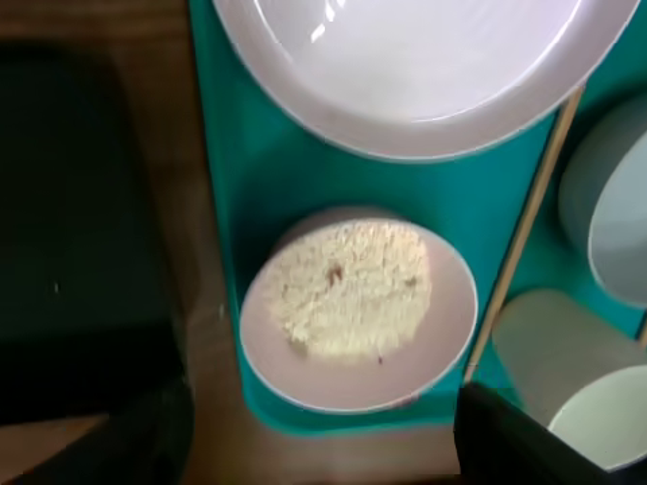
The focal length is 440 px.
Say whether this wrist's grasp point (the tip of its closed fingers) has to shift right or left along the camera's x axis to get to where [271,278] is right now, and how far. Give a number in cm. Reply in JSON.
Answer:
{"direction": "left", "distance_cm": 2.8}

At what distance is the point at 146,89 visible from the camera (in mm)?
201

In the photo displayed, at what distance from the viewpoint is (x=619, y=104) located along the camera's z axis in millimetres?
225

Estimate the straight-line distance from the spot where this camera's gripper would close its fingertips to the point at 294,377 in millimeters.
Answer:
160

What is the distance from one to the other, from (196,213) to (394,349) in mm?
139

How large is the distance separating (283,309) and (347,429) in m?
0.114

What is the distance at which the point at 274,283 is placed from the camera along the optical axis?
24.2cm

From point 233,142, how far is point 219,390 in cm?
17.0

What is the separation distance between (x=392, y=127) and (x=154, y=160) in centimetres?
11.8

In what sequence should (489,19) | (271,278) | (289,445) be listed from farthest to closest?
(289,445) > (271,278) > (489,19)

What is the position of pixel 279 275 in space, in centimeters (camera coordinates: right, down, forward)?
(-2.4, 1.8, 24.0)

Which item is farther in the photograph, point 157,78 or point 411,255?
point 411,255

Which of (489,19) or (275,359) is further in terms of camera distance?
(275,359)

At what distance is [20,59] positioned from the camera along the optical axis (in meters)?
0.189

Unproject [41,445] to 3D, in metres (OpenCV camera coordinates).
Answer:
(-0.194, 0.140, 0.299)

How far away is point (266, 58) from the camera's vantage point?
0.609 ft

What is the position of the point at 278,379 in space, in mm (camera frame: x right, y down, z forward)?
(-25, 75, 240)

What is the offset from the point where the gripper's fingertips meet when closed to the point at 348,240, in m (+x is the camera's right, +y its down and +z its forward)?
(0.014, -0.035, 0.141)

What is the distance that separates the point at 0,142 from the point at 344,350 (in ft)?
0.674

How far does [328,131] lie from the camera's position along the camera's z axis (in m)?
0.198

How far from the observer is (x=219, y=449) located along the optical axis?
320mm

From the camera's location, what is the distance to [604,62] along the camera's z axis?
8.49 inches

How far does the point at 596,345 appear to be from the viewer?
223mm

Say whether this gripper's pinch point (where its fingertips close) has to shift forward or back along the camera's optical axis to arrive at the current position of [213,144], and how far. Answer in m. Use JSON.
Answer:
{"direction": "forward", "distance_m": 0.107}

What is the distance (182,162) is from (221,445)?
0.212 metres

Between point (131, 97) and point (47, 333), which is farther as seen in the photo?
point (47, 333)

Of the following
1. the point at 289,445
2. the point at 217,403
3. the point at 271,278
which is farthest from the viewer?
the point at 289,445
